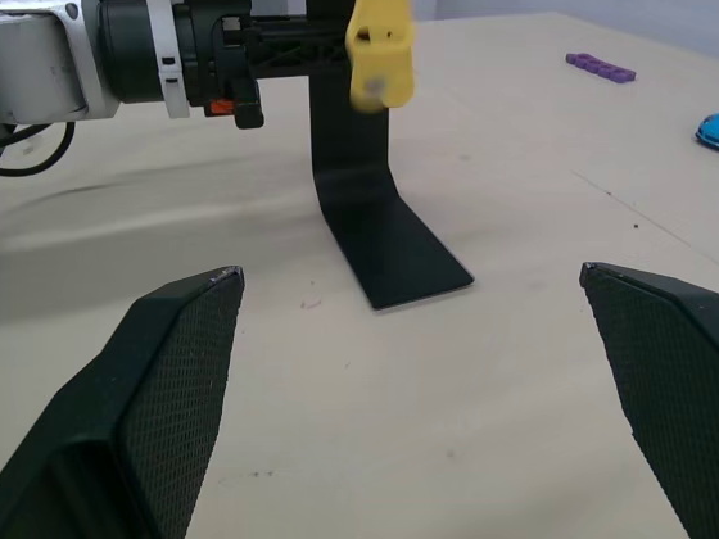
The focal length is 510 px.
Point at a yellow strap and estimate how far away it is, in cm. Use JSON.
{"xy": [380, 28], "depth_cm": 20.8}
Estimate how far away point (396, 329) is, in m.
0.23
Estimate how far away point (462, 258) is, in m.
0.27
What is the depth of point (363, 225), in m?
0.29
